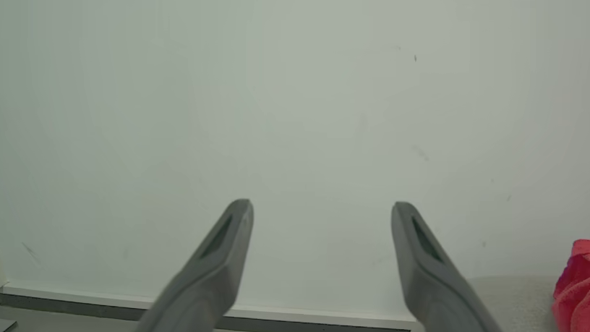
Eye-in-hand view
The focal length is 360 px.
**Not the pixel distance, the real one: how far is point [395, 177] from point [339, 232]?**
0.158 meters

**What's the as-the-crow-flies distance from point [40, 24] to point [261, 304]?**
0.706 meters

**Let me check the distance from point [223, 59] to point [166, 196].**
0.307 meters

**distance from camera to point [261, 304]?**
0.791 meters

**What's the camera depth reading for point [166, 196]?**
0.756 meters

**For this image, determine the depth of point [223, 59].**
0.648 meters

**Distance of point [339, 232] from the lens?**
0.698 meters

